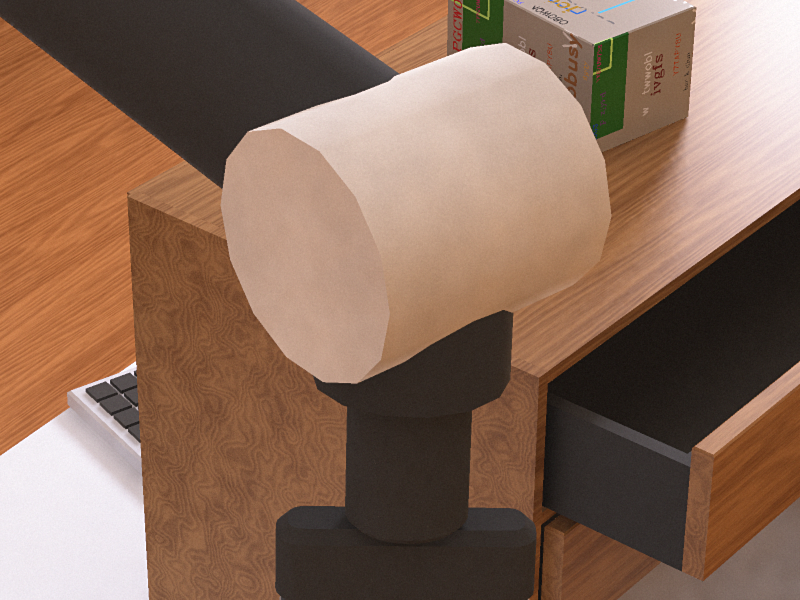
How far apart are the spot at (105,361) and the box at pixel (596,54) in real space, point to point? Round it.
about 1.6 meters

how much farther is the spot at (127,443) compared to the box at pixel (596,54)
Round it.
about 0.4 meters

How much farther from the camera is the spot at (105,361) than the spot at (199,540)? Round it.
about 1.5 meters

